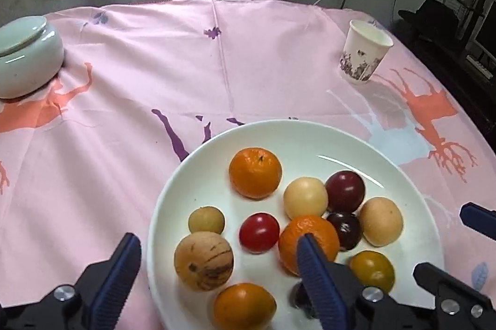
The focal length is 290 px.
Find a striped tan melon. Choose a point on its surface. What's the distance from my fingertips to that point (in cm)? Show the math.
Where the fingertips would meet: at (216, 237), depth ≈ 13.1 cm
Striped tan melon: at (204, 261), depth ≈ 17.7 cm
Forward = object depth − fingertip depth = 17.7 − 13.1 = 4.6 cm
Right of the fingertips ≈ -0.8 cm
Down from the fingertips ≈ 2.9 cm
Straight-line distance = √(forward² + right² + down²) = √(4.6² + (-0.8)² + 2.9²) = 5.5 cm
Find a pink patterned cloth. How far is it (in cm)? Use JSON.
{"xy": [54, 170], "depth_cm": 25.7}
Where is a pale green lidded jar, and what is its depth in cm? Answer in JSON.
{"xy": [22, 57], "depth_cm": 29.2}
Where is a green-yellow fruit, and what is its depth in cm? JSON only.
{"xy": [373, 270], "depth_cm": 17.8}
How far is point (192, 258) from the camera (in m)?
0.179
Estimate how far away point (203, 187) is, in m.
0.239
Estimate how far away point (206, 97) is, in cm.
34.2
